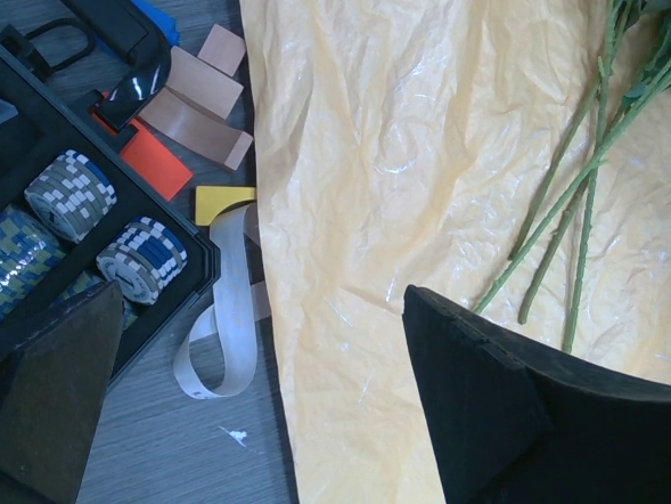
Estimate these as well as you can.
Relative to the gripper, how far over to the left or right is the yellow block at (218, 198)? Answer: Left by 0.03 m.
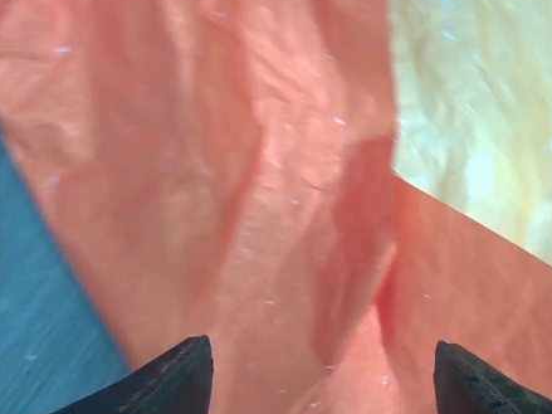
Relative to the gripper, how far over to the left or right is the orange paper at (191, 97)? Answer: Left by 0.04 m.
